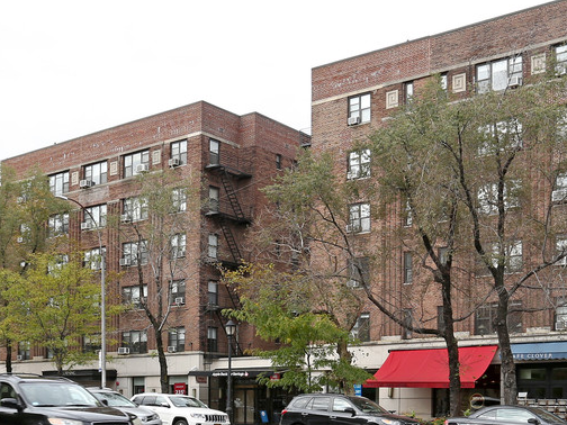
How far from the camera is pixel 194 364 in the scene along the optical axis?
52045 millimetres

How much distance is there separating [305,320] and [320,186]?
5.79m

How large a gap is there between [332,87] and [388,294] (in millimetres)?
11051

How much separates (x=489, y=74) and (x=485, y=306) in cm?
1013

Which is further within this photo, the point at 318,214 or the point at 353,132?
the point at 353,132

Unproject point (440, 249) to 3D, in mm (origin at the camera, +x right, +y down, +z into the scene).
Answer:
(5357, 1246, 32365)

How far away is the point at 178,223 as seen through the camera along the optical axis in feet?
151

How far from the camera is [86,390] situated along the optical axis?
1876cm

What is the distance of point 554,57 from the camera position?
1115 inches

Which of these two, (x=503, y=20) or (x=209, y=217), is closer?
(x=503, y=20)

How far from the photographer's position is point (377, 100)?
45406 millimetres

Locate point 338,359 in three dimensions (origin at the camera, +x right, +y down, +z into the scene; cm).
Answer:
(224, 600, 3901)

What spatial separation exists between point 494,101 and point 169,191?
65.8 feet

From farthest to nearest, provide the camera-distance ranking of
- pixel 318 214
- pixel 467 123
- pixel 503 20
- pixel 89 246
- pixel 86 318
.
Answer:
pixel 89 246, pixel 86 318, pixel 503 20, pixel 318 214, pixel 467 123

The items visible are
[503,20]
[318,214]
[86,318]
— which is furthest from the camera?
[86,318]

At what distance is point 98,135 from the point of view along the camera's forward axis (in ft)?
195

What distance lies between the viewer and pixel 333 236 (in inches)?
1345

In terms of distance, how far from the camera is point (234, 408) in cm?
5032

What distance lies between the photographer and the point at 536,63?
38959 millimetres

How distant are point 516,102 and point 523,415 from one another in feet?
29.5

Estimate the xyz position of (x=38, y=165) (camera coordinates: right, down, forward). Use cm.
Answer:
(-1410, -270, 5581)

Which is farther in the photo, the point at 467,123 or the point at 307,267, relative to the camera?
the point at 307,267

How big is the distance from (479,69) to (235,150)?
18.9 metres
